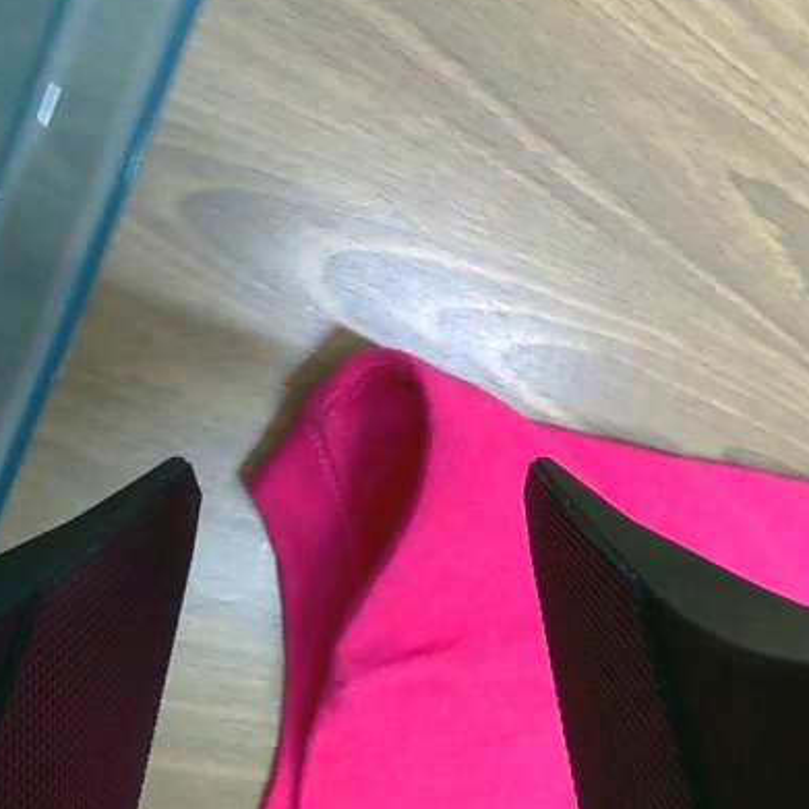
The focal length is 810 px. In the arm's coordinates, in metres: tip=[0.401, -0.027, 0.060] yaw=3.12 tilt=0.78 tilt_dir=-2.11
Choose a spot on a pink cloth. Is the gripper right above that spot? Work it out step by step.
Pink cloth: pixel (418, 747)
Spot straight below the gripper: (277, 405)
Offset right in the image ≈ 0.038 m
Offset up in the image ≈ -0.108 m
Image right, in the arm's axes = (cos(yaw), sin(yaw)) = (cos(3.12), sin(3.12)) = (-1.000, 0.022)
Image up, in the arm's axes = (-sin(yaw), cos(yaw)) = (-0.022, -1.000)
Move = offset right × image right + offset up × image up = 0.038 × (-1.000, 0.022) + (-0.108) × (-0.022, -1.000) = (-0.036, 0.109) m
Goal = tip + move = (0.401, -0.027) + (-0.036, 0.109) = (0.365, 0.082) m
Length of the move = √((-0.036)² + 0.109²) = 0.115 m
Lined up (within 0.02 m)? 0.115 ≥ 0.02, so no
